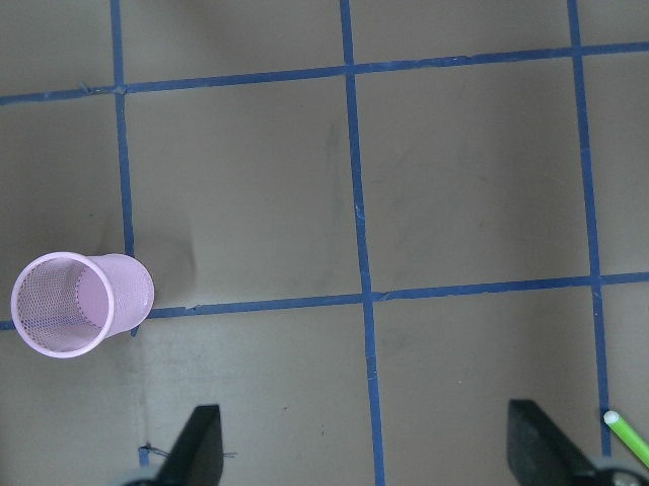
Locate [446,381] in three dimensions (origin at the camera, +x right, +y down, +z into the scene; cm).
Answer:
(12.5, 14.5, 49.3)

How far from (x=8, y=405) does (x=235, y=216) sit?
31.8 cm

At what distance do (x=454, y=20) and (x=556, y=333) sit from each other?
34.3 cm

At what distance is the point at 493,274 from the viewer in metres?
0.492

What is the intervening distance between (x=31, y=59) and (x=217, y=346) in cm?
36.5

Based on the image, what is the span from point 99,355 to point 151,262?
11.3 cm

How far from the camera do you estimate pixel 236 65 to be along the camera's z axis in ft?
1.626

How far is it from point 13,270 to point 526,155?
55.5 cm

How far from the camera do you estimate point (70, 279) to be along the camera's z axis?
475mm

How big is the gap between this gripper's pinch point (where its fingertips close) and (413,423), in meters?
0.367

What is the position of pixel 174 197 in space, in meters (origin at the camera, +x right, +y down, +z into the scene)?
(-0.160, -0.048, 0.497)

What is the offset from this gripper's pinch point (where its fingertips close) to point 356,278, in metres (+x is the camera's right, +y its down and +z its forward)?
(0.020, -0.020, 0.334)

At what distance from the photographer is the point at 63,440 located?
500mm

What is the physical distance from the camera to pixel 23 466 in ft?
1.644

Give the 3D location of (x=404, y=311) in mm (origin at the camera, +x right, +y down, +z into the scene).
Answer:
(81, 72, 493)

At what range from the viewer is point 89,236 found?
0.499 meters

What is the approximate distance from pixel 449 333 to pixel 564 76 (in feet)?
0.964

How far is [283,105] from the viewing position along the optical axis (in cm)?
49.5

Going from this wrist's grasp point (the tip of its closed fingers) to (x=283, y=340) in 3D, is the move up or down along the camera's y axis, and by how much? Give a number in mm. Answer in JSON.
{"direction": "down", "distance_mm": 45}

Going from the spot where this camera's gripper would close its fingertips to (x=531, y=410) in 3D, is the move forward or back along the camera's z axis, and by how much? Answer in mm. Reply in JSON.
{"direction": "back", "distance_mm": 25}

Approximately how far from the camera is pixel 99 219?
1.636 feet

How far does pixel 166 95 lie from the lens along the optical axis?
497 mm
